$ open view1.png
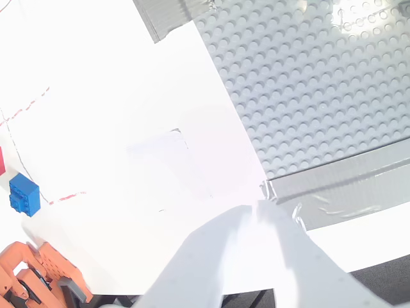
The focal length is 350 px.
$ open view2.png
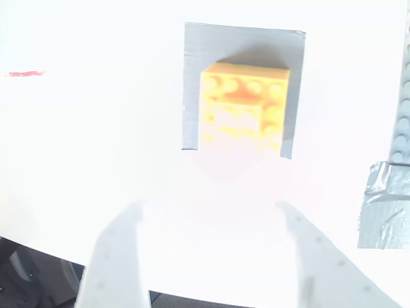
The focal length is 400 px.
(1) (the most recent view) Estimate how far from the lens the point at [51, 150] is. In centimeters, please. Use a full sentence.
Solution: From where the picture was taken, the point at [51, 150] is about 20.7 centimetres away.
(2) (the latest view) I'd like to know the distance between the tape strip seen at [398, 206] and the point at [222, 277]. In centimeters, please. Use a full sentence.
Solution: The segment joining the tape strip seen at [398, 206] and the point at [222, 277] has a length of 10.3 centimetres.
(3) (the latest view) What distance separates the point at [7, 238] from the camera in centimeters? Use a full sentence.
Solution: The camera is separated from the point at [7, 238] by 26.5 centimetres.
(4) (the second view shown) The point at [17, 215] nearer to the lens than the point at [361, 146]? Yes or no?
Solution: no
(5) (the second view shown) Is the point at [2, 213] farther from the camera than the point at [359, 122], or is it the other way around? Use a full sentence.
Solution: Comparing the point at [359, 122] and the point at [2, 213], the more distant object is the point at [2, 213].
